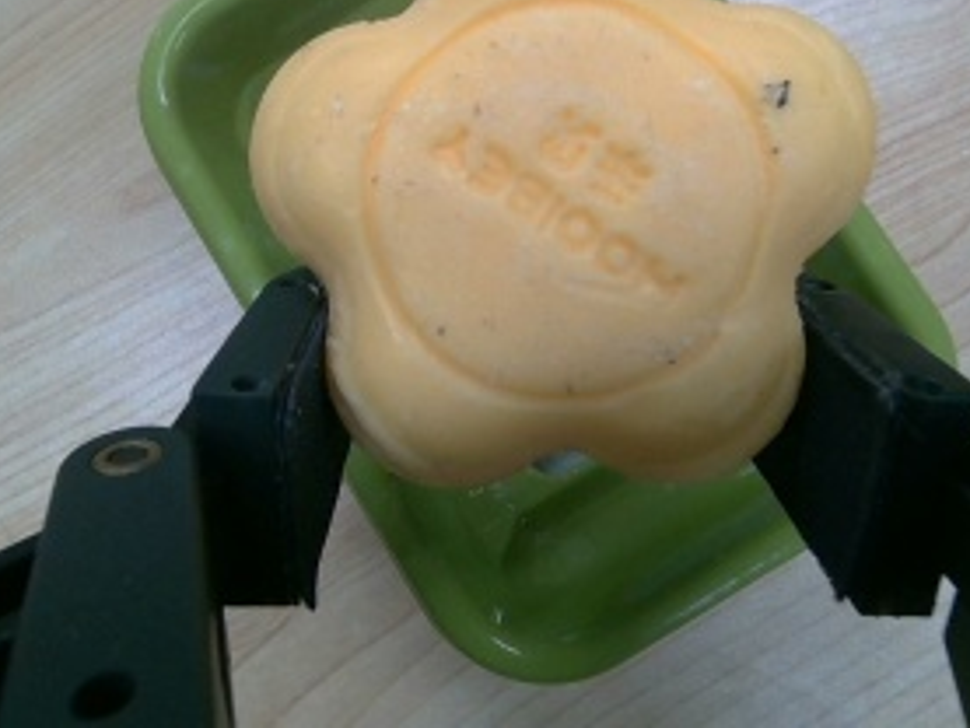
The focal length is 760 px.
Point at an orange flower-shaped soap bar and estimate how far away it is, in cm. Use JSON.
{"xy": [565, 152], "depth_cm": 6.7}
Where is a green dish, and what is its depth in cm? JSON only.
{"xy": [565, 561], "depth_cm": 13.0}
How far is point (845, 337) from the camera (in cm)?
7.9
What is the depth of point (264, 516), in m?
0.07
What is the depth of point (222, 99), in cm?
12.7
